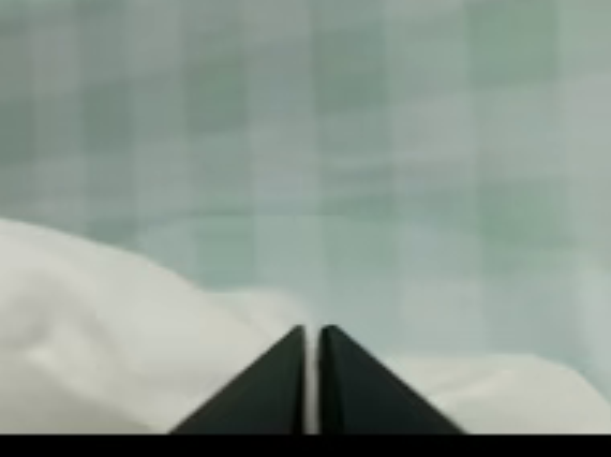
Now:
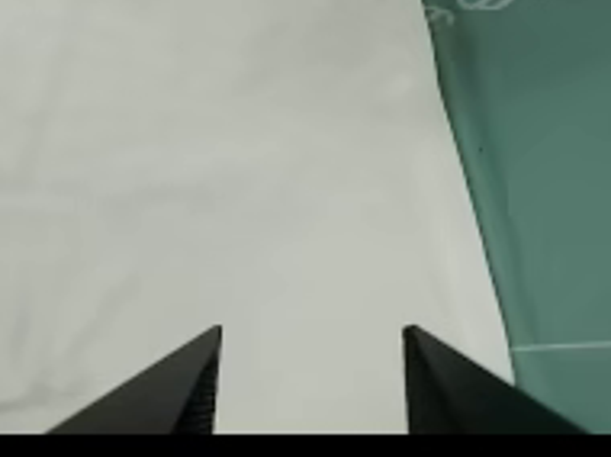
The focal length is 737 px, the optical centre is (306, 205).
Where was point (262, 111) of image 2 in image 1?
out of view
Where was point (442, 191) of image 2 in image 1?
out of view
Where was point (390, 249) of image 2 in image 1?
out of view
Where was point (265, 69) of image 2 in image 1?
out of view
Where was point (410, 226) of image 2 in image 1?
out of view
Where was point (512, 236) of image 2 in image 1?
out of view
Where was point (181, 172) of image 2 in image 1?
out of view
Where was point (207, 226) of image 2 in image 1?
out of view
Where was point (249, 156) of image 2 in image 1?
out of view
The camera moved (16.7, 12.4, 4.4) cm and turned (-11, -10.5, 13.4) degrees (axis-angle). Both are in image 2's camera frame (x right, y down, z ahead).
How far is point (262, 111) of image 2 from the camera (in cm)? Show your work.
Same point in image 1: out of view, so can't triangulate
Depth by eye ≈ 30.6 cm
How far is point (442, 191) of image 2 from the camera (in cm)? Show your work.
Same point in image 1: out of view, so can't triangulate
Depth by eye ≈ 26.4 cm
